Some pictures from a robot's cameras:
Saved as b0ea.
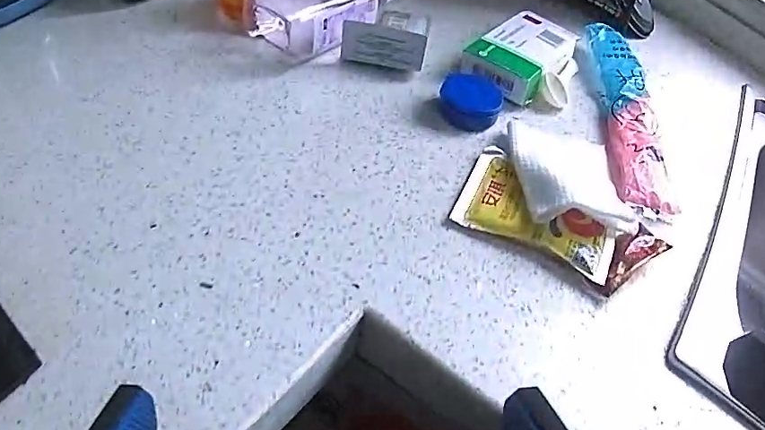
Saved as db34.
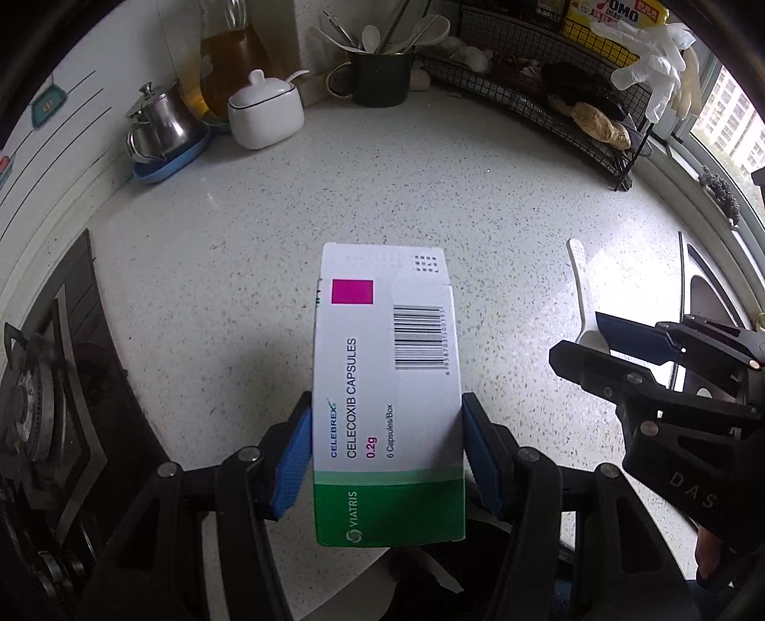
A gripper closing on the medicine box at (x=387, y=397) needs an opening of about 2.1in.
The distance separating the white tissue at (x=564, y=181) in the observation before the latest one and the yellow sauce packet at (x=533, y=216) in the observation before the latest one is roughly 1.2in.
